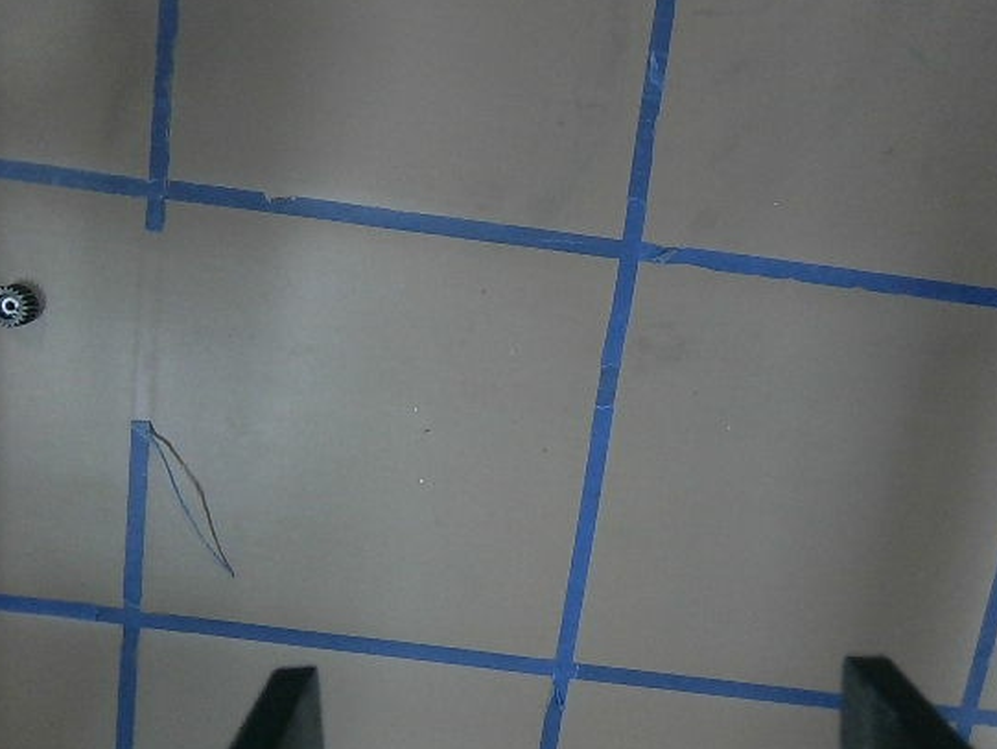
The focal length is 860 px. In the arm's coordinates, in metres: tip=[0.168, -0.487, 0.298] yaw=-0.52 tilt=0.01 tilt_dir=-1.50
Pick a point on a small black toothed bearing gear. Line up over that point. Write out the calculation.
Small black toothed bearing gear: at (15, 303)
Going straight down, the gripper lands at: (532, 412)
Error right in the picture ≈ -0.267 m
Error up in the picture ≈ 0.066 m
Picture right, in the arm's axes = (cos(yaw), sin(yaw)) = (cos(-0.52), sin(-0.52)) = (0.868, -0.497)
Picture up, in the arm's axes = (-sin(yaw), cos(yaw)) = (0.497, 0.868)
Move = error right · picture right + error up · picture up = -0.267 · (0.868, -0.497) + 0.066 · (0.497, 0.868) = (-0.199, 0.190) m
Goal = tip + move = (0.168, -0.487) + (-0.199, 0.190) = (-0.031, -0.297) m
Length of the move = √((-0.199)² + 0.190²) = 0.275 m
Already lined up (within 0.02 m)? 0.275 ≥ 0.02, so no
